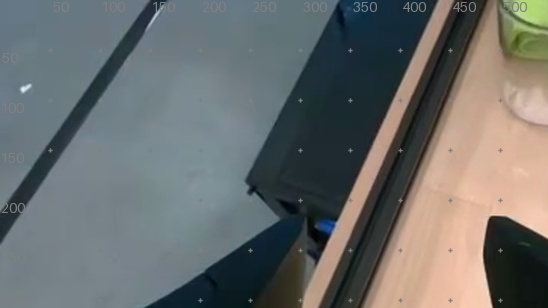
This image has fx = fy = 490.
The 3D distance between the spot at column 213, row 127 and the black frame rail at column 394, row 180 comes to 125 centimetres.
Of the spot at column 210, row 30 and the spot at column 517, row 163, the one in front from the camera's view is the spot at column 517, row 163.
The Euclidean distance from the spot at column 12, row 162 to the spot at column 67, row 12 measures 62 centimetres.
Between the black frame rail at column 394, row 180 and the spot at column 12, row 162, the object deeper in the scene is the spot at column 12, row 162.
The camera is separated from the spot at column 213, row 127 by 152 centimetres.
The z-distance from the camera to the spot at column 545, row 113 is 30 centimetres.
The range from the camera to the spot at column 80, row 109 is 173 centimetres.
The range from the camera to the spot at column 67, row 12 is 198 centimetres.
